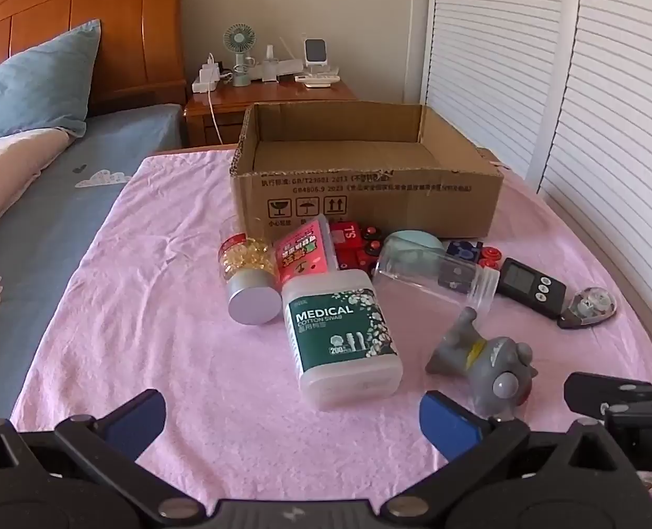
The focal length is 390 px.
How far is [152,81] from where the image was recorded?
40.96 inches

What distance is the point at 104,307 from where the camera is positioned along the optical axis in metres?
0.298

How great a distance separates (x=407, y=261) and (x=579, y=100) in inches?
22.92

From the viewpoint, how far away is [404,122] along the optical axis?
21.52 inches

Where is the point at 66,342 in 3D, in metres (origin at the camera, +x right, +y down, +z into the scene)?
(-0.214, 0.061, 0.266)

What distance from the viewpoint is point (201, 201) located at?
43.4 cm

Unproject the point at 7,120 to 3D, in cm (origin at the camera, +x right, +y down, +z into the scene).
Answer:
(-85.3, -42.9, 75.0)

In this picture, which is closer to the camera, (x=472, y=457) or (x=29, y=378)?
(x=472, y=457)

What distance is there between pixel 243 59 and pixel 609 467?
50.11 inches

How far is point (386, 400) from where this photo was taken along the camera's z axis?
242mm

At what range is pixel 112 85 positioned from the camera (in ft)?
3.328

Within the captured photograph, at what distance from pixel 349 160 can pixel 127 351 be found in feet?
1.174

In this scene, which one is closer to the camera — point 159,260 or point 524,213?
point 159,260

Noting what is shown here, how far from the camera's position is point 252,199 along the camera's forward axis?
1.080 ft

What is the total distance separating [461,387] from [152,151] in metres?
0.805

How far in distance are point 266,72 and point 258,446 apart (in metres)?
1.185

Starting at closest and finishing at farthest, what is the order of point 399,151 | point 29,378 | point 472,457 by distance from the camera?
point 472,457 → point 29,378 → point 399,151

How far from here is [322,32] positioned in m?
1.214

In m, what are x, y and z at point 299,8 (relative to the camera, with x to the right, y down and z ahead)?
(-0.070, -0.898, 1.144)

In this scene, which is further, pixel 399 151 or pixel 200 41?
pixel 200 41

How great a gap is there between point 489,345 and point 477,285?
48 millimetres

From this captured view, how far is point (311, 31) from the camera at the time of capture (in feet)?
3.955

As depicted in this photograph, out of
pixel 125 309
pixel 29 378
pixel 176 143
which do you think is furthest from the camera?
pixel 176 143
